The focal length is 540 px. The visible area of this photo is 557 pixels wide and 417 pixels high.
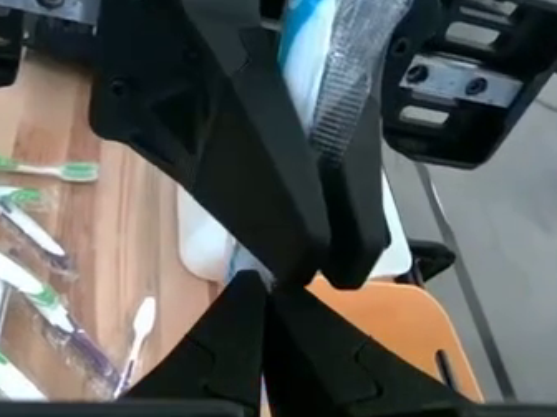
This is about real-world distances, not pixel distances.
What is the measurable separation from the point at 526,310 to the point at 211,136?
2.613 m

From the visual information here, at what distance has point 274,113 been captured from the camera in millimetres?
98

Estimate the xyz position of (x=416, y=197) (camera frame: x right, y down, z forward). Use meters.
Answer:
(0.607, -0.049, 2.503)

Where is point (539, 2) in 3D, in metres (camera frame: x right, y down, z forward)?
(0.070, -0.056, 0.155)

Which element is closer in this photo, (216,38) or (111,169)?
(216,38)

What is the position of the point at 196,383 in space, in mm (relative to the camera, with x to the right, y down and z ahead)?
(-10, 20, 62)

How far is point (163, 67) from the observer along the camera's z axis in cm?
12.3

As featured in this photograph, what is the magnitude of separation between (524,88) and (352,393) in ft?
0.457

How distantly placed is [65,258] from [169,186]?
13.5 centimetres

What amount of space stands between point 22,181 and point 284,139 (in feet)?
1.217

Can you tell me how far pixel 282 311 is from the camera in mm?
86

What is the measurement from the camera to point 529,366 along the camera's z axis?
2.219m

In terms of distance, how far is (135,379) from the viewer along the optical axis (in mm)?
367

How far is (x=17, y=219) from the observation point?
38.3 centimetres

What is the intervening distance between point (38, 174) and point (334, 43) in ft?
1.222

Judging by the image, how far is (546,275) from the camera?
2.726m

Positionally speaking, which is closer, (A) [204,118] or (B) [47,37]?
(A) [204,118]

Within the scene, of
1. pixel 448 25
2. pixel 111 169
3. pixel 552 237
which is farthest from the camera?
pixel 552 237

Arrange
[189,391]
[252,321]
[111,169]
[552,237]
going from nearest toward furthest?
[189,391]
[252,321]
[111,169]
[552,237]

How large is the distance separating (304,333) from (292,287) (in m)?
0.017

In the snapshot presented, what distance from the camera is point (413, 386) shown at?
0.064 metres

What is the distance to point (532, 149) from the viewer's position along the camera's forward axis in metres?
3.586

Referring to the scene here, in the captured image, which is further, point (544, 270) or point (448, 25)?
point (544, 270)
